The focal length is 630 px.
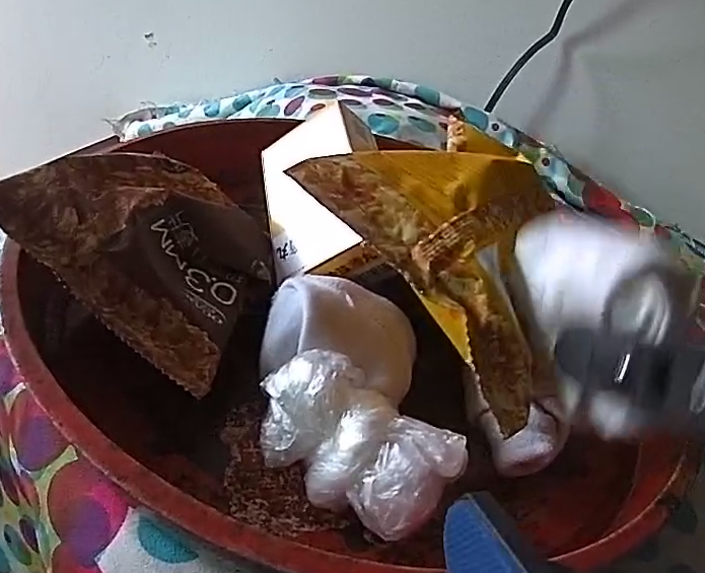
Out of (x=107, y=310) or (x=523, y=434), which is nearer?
(x=107, y=310)

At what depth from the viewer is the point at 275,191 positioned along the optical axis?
0.969 feet

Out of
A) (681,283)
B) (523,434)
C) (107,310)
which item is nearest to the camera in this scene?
(681,283)

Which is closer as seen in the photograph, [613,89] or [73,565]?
[73,565]

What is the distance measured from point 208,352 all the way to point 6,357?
0.088 metres

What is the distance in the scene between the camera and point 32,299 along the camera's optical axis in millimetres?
220

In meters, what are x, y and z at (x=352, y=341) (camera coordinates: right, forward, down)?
(0.000, 0.228, 0.020)

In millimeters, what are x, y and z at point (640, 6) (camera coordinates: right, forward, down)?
(272, 480, -246)

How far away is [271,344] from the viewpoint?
22.7cm

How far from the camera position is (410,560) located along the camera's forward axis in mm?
200

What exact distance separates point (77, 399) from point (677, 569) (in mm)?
260

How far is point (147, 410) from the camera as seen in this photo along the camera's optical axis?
227 millimetres

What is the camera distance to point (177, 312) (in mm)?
221

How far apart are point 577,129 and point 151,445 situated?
19.52 inches

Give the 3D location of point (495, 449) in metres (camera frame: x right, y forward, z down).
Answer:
(0.058, 0.236, 0.062)

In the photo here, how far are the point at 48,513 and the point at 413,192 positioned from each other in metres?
0.173

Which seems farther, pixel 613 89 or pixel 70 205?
pixel 613 89

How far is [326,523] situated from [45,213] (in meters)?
0.153

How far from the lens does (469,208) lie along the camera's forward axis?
0.705ft

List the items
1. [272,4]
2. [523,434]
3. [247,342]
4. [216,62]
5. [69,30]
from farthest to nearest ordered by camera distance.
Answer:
[69,30], [216,62], [272,4], [247,342], [523,434]

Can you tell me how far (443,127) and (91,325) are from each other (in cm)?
34.4

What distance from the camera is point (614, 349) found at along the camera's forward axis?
6.75 inches

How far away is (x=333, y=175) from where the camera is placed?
0.216 meters
